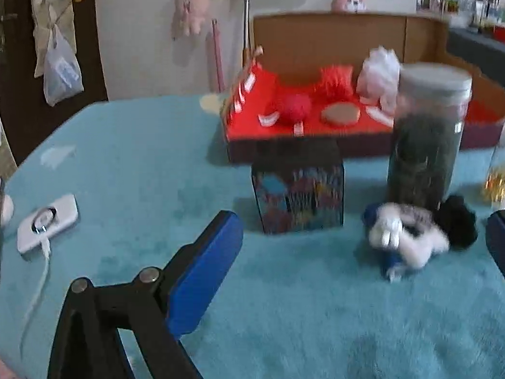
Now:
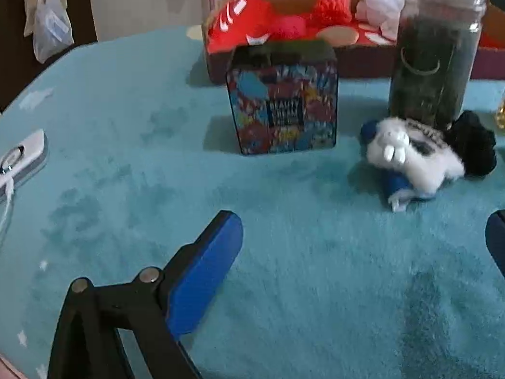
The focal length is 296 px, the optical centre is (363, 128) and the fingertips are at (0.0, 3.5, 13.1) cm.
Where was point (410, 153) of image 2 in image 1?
[403, 237]
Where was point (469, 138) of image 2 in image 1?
[452, 220]
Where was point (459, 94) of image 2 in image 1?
[446, 180]
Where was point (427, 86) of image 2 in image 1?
[417, 177]
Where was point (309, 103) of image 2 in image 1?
[321, 196]
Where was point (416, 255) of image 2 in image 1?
[408, 314]
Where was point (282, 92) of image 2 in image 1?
[298, 189]
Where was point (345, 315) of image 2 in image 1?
[354, 360]
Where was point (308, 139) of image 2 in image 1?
[320, 222]
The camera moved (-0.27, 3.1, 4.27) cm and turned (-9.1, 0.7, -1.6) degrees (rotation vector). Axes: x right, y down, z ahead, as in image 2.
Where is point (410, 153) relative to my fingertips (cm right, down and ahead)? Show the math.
Same point in image 1: (403, 237)
Lens distortion: too large to triangulate
Estimated depth ≈ 16.5 cm
Right of the camera = (x − centre x) × depth / focal length = (410 − 363) × 16.5 / 296 = 2.6 cm
Down from the camera = (y − centre y) × depth / focal length = (153 − 128) × 16.5 / 296 = 1.4 cm
Offset = (right, down, depth) − fingertips = (2.6, 1.4, 16.5) − (0.0, 3.5, 13.1) = (2.6, -2.1, 3.4) cm
Between the fingers? no
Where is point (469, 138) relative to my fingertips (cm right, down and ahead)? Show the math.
Same point in image 1: (452, 220)
Lens distortion: too large to triangulate
Estimated depth ≈ 18.4 cm
Right of the camera ≈ 6.9 cm
Down from the camera ≈ 0.7 cm
Offset = (right, down, depth) − fingertips = (6.9, 0.7, 18.4) − (0.0, 3.5, 13.1) = (6.9, -2.8, 5.3) cm
Between the fingers? no
